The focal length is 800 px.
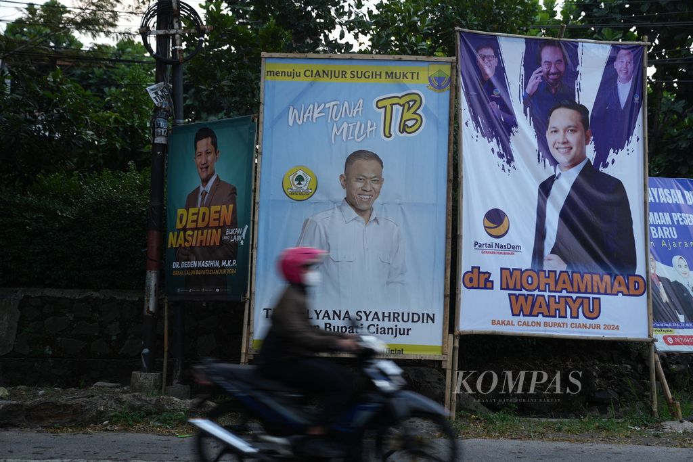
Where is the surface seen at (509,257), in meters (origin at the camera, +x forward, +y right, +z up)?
(9.11, 1.86, -0.30)

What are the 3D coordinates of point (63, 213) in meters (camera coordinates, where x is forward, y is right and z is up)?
(11.31, -4.00, 0.25)

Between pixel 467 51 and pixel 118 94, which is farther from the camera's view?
pixel 118 94

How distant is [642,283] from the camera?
9289mm

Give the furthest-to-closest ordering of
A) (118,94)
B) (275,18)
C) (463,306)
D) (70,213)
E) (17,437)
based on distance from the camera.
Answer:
(118,94) > (275,18) > (70,213) > (463,306) > (17,437)

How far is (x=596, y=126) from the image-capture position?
9391 mm

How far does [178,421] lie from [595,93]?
6.00 m

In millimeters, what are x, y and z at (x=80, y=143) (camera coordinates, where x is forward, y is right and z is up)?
(12953, -4296, 1423)

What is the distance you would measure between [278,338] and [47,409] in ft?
14.0

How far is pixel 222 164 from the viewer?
9.74 m

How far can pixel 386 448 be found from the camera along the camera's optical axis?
508 cm

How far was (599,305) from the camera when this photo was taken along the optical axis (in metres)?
9.14

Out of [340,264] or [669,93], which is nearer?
[340,264]

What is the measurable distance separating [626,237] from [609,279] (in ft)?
1.76

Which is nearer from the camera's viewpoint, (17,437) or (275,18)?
(17,437)

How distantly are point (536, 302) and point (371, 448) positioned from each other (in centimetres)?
449

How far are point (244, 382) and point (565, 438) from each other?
428cm

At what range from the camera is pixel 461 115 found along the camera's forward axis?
914cm

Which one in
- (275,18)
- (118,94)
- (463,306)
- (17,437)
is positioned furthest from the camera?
(118,94)

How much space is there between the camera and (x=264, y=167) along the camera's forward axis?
9.12 metres

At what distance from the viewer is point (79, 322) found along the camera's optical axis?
36.3 ft

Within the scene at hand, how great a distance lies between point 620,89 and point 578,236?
6.03 ft

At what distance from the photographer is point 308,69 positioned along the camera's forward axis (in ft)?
30.2
